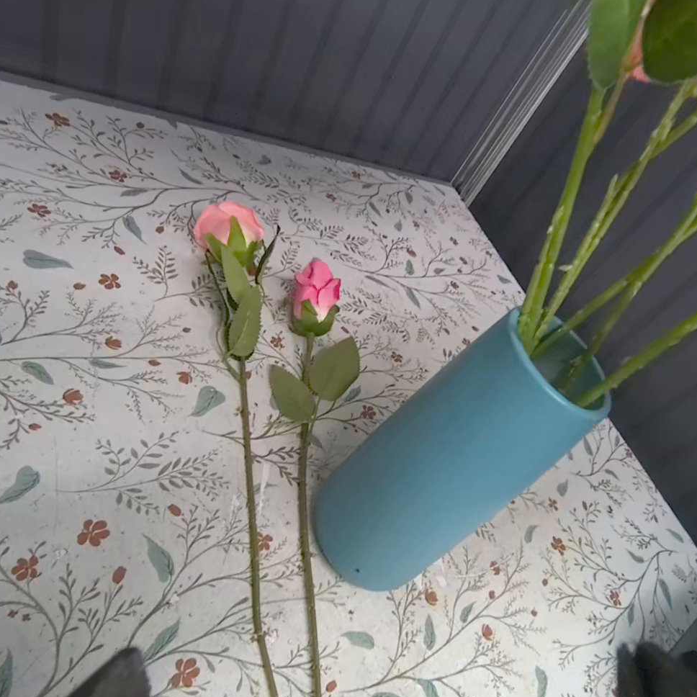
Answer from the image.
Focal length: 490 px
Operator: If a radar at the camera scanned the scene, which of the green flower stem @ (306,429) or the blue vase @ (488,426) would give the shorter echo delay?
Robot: the blue vase
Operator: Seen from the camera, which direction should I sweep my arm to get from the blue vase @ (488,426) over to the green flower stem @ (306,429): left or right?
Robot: left
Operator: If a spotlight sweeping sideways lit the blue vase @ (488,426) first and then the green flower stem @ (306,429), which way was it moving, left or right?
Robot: left
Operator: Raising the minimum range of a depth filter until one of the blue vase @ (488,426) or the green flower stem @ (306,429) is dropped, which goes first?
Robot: the blue vase
